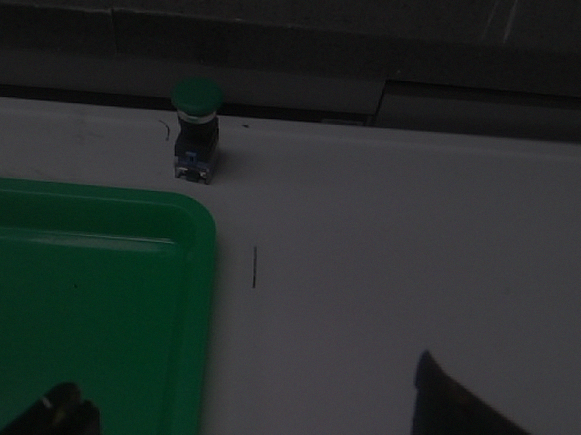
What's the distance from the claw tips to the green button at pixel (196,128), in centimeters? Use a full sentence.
From the fingertips, the distance to the green button at pixel (196,128) comes to 33.7 cm.

